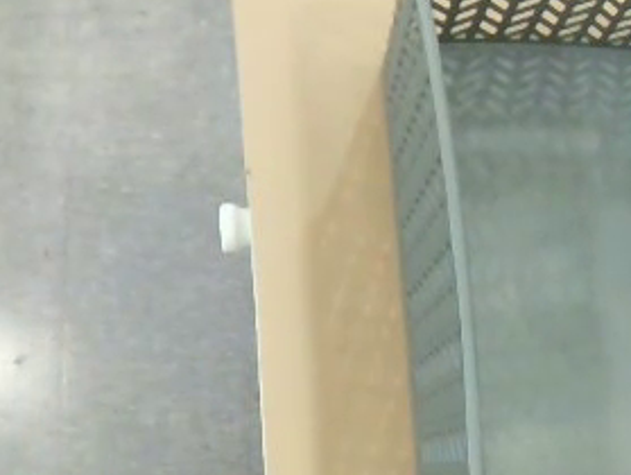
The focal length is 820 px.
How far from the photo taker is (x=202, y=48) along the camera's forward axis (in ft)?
4.56

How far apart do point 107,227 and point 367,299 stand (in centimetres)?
95.0

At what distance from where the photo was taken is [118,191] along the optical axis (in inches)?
51.42

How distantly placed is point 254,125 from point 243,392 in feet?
2.83

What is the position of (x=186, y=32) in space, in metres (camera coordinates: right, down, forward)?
(-0.216, -0.360, 1.396)

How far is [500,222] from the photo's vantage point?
0.43m

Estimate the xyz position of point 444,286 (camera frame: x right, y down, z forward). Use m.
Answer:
(0.050, 0.018, 0.315)

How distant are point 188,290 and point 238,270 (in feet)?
0.28

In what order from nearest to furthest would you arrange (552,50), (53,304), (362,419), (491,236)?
(362,419)
(491,236)
(552,50)
(53,304)

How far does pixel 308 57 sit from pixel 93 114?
975mm

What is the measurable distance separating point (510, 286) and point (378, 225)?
75mm

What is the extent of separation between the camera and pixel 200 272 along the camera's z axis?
128.0 centimetres

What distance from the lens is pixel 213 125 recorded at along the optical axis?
1.35 m

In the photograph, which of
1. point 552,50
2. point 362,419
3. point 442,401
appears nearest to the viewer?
point 442,401

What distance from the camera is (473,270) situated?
417 mm

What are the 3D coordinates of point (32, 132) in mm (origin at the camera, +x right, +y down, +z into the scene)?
(-470, -184, 1323)

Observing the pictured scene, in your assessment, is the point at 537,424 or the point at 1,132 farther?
the point at 1,132

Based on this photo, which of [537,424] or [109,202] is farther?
[109,202]

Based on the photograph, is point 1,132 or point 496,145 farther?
point 1,132

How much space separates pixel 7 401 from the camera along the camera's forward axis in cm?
119.8

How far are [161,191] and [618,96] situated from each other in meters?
0.96

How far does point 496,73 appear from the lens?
448 millimetres

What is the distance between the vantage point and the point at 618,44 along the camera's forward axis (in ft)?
1.50
